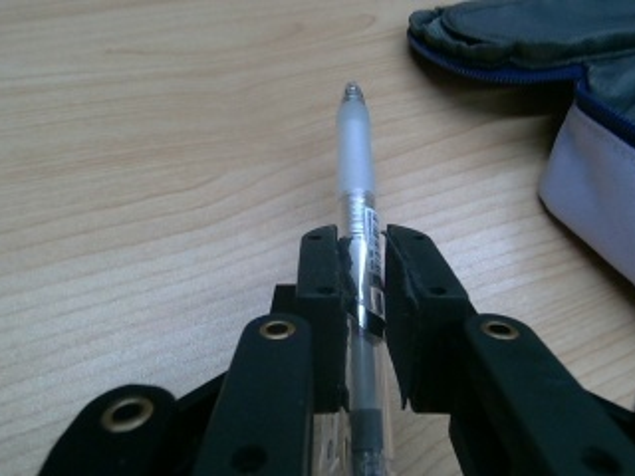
How far does the spot at (417, 272) lie from the point of view of this shot, in centimetres? Just the number.
8.3
depth of the spot at (389, 125)
Answer in centimetres. Just the number.
18.7
is the spot at (203, 84) behind the spot at (495, 359) depth-wise
Write 1 for yes and 0 for no.
1
Depth of the spot at (145, 129) minus depth of the spot at (598, 244), in centimetres? Just the number.
3.2
what is distance of the spot at (2, 58) to the camera
Answer in centimetres. Just the number.
20.0
Tell me the distance between the spot at (598, 244) and the spot at (417, 272). Answer in centimetres. Just the number.
9.8
